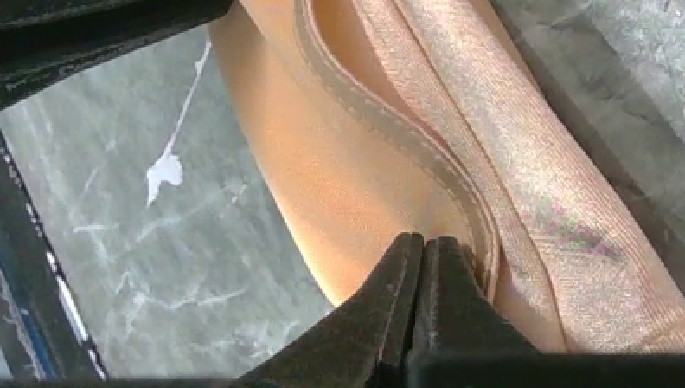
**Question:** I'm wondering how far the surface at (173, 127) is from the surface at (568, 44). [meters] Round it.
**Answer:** 0.16 meters

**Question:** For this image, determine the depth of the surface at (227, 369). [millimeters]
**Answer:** 255 millimeters

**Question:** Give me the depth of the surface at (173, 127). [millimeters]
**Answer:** 252 millimeters

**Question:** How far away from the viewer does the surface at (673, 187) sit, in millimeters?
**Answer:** 117 millimeters

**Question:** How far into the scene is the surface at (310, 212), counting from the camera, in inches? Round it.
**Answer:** 7 inches

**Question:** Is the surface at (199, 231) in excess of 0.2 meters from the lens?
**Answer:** Yes

